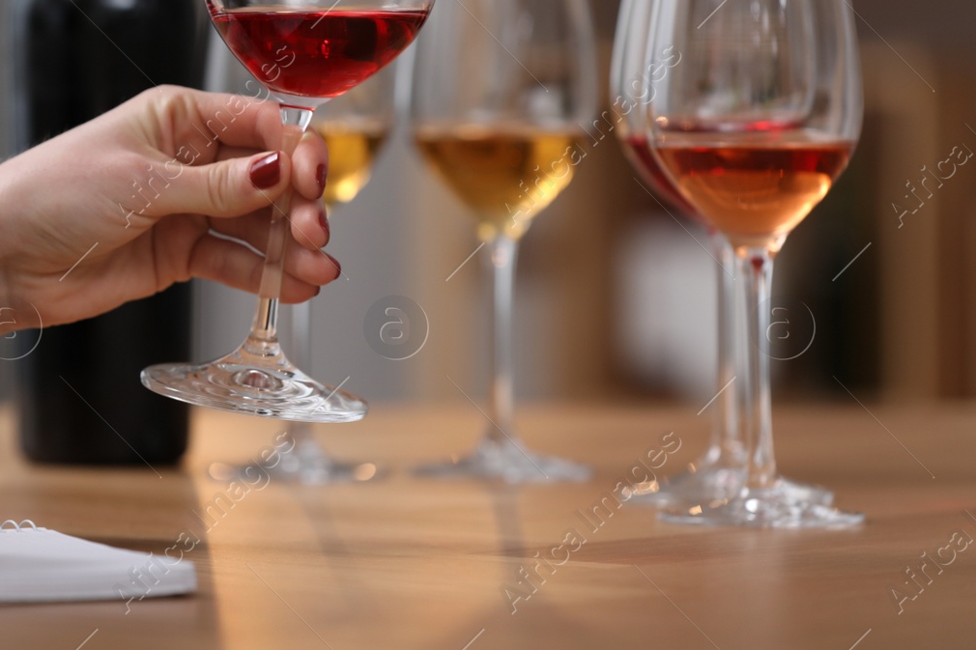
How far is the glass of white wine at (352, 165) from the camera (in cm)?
151.6
